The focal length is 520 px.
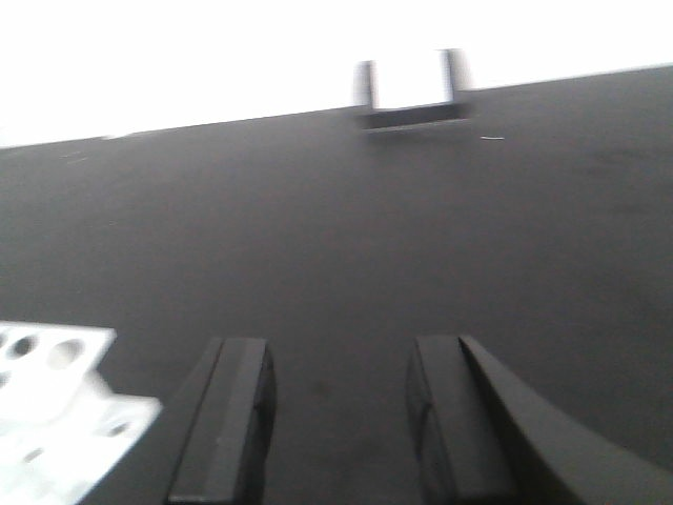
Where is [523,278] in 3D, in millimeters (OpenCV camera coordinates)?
(164, 37, 454)

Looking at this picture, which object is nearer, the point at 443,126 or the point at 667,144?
the point at 667,144

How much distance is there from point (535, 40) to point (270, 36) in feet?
1.231

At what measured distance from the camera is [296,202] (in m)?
0.620

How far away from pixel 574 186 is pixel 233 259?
36.6 centimetres

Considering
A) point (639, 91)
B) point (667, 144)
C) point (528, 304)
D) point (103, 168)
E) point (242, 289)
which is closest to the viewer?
point (528, 304)

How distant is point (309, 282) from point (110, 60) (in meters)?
0.550

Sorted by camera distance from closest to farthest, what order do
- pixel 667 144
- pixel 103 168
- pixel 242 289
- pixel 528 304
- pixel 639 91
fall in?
1. pixel 528 304
2. pixel 242 289
3. pixel 667 144
4. pixel 639 91
5. pixel 103 168

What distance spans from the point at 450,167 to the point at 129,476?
582mm

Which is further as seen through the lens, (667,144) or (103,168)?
(103,168)

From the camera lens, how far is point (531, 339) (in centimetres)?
40.2

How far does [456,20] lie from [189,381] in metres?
0.730

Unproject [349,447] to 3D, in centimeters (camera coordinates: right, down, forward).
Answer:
(1.0, 14.6, 35.8)

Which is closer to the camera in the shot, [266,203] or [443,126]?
[266,203]

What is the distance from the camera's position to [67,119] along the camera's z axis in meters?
0.890

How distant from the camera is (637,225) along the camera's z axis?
48.2cm

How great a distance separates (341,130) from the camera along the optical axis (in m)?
0.754

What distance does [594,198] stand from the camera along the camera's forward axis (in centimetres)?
52.5

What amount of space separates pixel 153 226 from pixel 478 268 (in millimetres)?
390

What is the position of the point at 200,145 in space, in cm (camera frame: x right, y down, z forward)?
(-20.7, -13.8, 79.8)

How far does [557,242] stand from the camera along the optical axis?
484 mm

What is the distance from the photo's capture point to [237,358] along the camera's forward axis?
4.11 inches

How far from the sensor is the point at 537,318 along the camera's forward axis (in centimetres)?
41.7
